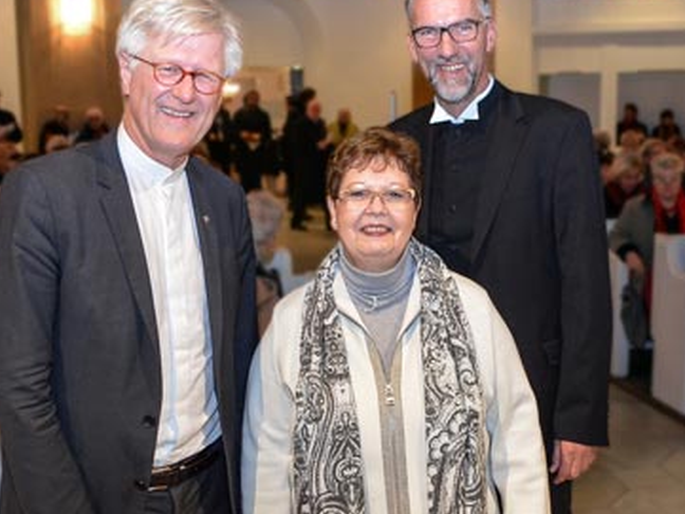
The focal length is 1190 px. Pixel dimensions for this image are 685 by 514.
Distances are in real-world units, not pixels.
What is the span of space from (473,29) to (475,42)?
0.11 ft

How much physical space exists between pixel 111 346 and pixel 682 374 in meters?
4.88

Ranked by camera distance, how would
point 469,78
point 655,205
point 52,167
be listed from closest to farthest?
1. point 52,167
2. point 469,78
3. point 655,205

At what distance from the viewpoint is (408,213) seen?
2.21 metres

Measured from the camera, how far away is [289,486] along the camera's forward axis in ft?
7.53

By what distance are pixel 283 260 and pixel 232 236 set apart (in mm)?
3817

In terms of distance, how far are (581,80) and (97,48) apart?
9.32m

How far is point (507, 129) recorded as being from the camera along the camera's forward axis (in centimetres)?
260

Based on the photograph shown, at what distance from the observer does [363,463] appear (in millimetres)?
2236

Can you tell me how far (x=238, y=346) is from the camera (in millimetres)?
2342

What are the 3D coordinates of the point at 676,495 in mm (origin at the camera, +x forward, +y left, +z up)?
(5114, -1458, -1043)

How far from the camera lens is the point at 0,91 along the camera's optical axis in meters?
15.3

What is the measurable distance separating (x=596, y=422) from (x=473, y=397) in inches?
17.9

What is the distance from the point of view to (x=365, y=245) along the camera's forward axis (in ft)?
7.21

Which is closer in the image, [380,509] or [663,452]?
[380,509]

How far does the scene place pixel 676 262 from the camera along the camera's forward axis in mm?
6494

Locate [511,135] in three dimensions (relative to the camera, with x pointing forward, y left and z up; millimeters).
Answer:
(2591, -369, 264)

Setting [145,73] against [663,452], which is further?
[663,452]

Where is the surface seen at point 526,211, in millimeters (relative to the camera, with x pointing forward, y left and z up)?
(2592, -403, 99)

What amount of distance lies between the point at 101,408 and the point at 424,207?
38.3 inches

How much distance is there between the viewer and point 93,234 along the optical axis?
205 cm

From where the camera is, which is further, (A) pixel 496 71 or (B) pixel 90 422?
(A) pixel 496 71

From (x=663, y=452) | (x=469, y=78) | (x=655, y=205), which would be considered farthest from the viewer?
(x=655, y=205)
